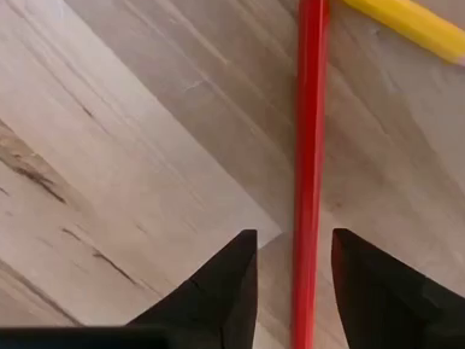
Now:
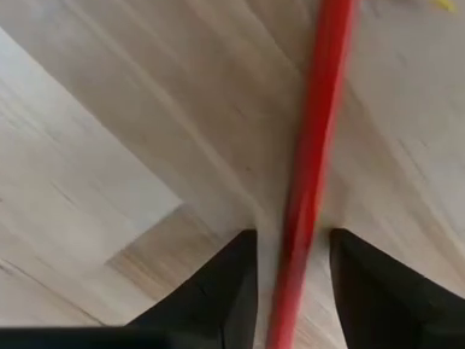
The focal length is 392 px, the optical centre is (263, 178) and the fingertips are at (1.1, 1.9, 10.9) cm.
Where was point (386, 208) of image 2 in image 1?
[457, 240]
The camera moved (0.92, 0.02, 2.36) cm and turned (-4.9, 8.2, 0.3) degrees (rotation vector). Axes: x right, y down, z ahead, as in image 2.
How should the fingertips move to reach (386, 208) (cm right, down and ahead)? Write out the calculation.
In image 1: (457, 240)
Lens distortion: small
With the camera's turn undone = (457, 240) rotated by (4.9, -8.2, -0.3) degrees = (390, 203)
Shift in y = 203 - 208 = -5 px, too small to triangulate
Depth ≈ 10.3 cm
Right of the camera = (x - centre x) × depth / focal length = (386 - 263) × 10.3 / 392 = 3.2 cm
Down from the camera = (y - centre y) × depth / focal length = (208 - 178) × 10.3 / 392 = 0.8 cm
From the fingertips = (right, down, depth) - fingertips = (3.2, 0.8, 10.3) - (1.1, 1.9, 10.9) = (2.1, -1.1, -0.6) cm
Between the fingers? maybe
